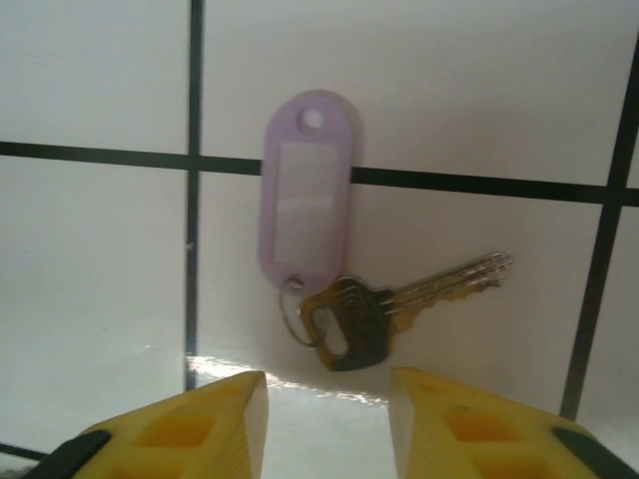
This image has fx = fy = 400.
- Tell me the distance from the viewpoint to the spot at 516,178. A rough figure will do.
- I'd say 9 centimeters.
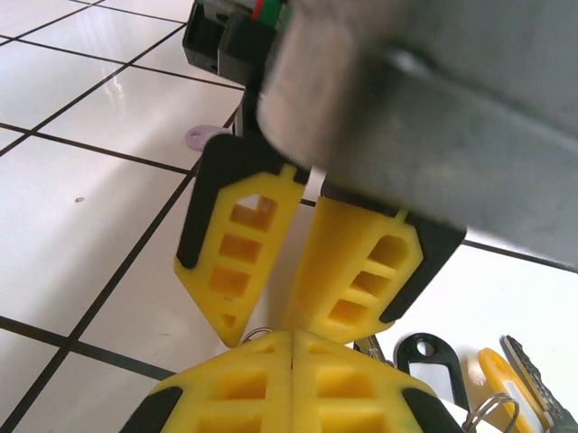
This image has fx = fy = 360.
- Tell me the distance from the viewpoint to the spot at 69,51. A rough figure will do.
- I'd say 28 centimeters.
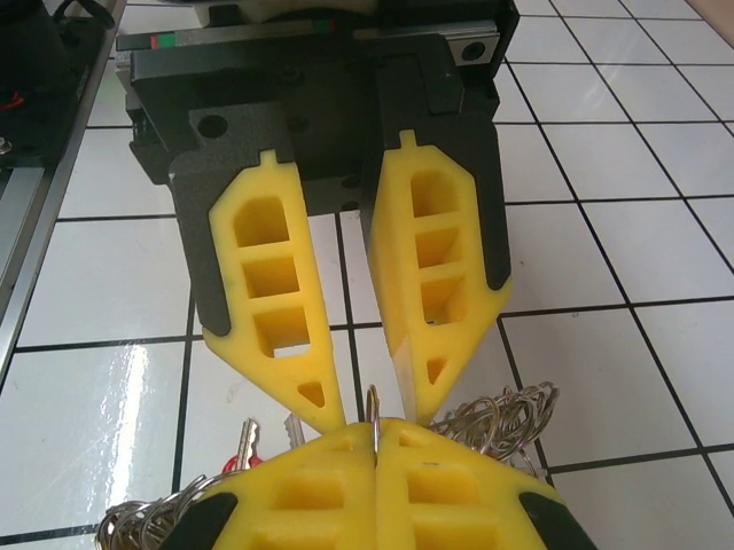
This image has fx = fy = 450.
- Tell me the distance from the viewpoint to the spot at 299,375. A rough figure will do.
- I'd say 10 centimeters.
